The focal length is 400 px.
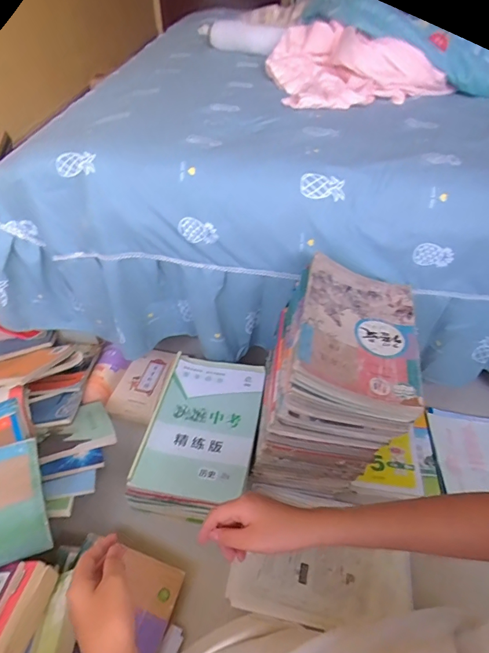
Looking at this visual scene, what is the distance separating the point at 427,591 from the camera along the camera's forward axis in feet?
2.204

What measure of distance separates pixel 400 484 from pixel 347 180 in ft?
1.956

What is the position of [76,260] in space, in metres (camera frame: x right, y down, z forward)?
(-0.347, -0.137, 0.834)

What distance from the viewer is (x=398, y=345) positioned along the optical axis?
24.04 inches

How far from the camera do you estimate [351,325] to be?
24.80 inches

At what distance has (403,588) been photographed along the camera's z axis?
0.679 m

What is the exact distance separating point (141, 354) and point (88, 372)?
14.0cm

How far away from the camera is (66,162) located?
2.382ft

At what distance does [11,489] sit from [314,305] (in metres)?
0.561

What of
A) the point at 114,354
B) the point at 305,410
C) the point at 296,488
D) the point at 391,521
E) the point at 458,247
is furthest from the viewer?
the point at 114,354

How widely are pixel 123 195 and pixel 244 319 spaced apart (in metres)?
0.345

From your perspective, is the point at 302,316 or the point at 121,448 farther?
the point at 121,448

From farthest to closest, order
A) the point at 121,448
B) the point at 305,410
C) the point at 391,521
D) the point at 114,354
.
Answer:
the point at 114,354 > the point at 121,448 > the point at 305,410 > the point at 391,521

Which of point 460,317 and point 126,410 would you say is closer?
point 460,317

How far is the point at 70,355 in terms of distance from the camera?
0.937 meters

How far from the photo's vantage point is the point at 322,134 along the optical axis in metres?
0.887

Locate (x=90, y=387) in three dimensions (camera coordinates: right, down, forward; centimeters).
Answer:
(-36.8, 14.6, 96.0)

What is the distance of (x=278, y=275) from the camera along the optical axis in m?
0.781

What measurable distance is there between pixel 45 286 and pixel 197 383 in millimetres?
431

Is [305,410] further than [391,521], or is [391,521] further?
[305,410]

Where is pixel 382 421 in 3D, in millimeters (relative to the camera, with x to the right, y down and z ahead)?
(199, 137, 581)

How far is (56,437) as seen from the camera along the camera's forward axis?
0.762m

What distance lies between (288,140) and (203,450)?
0.617 m
